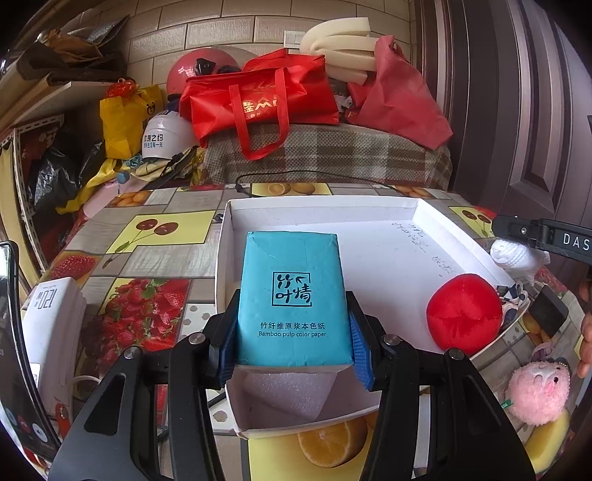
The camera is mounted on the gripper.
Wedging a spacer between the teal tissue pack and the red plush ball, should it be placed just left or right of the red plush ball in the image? left
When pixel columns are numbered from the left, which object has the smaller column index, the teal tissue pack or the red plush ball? the teal tissue pack
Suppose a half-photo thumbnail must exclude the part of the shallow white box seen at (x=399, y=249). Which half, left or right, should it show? left
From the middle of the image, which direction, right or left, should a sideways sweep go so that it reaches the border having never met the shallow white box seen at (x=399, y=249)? left
